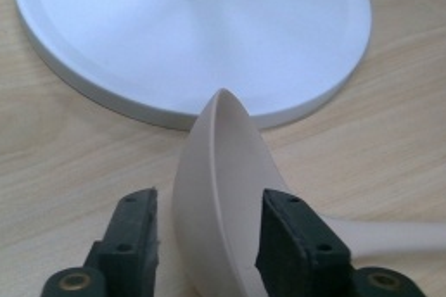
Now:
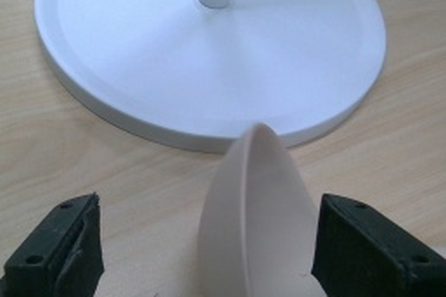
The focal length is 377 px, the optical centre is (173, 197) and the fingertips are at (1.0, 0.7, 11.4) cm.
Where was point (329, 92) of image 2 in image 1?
[310, 74]
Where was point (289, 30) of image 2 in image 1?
[275, 11]
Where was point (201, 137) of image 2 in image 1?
[182, 115]
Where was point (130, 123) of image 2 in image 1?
[110, 99]
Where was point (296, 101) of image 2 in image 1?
[278, 81]
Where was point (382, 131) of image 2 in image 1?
[363, 114]
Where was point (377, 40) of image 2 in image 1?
[362, 21]
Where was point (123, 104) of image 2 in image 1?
[104, 80]
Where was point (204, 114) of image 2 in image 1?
[185, 93]
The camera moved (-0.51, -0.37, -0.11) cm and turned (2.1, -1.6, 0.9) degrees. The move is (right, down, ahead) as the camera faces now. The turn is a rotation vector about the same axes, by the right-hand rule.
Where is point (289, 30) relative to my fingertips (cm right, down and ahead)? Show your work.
Same point in image 1: (275, 11)
Lens distortion: small
Without the rotation = (275, 11) rotated by (-2.1, 1.6, -0.9) degrees = (282, 25)
Parallax in x = 282 - 289 = -7 px, too small to triangulate
Depth by eye ≈ 21.9 cm
Right of the camera = (x - centre x) · depth / focal length = (289 - 173) · 21.9 / 377 = 6.7 cm
Down from the camera = (y - centre y) · depth / focal length = (30 - 197) · 21.9 / 377 = -9.7 cm
Offset = (right, down, depth) - fingertips = (6.7, -9.7, 21.9) - (1.0, 0.7, 11.4) = (5.7, -10.4, 10.5) cm
If I closed now, would that point be between the fingertips? no
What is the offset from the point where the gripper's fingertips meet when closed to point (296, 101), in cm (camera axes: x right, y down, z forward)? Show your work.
Same point in image 1: (278, 81)
Lens distortion: small
Without the rotation = (278, 81) rotated by (-2.1, 1.6, -0.9) degrees = (287, 93)
Parallax in x = 287 - 296 = -9 px, too small to triangulate
Depth by eye ≈ 19.4 cm
Right of the camera = (x - centre x) · depth / focal length = (296 - 173) · 19.4 / 377 = 6.3 cm
Down from the camera = (y - centre y) · depth / focal length = (101 - 197) · 19.4 / 377 = -4.9 cm
Offset = (right, down, depth) - fingertips = (6.3, -4.9, 19.4) - (1.0, 0.7, 11.4) = (5.3, -5.6, 8.0) cm
If I closed now, would that point be between the fingertips? no
